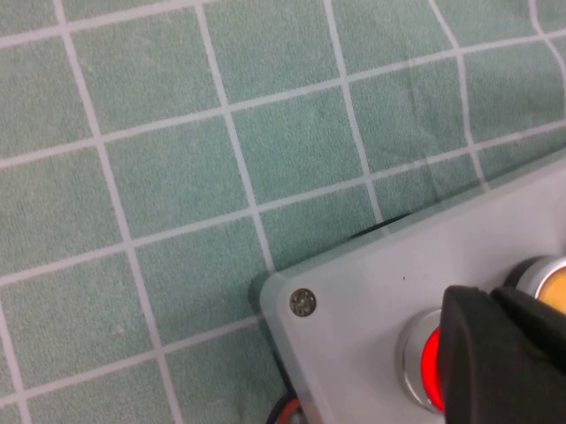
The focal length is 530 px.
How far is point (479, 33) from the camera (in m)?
0.222
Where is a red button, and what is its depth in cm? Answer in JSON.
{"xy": [428, 364], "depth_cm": 12.6}
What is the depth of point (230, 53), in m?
0.202
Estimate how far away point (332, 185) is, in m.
0.205
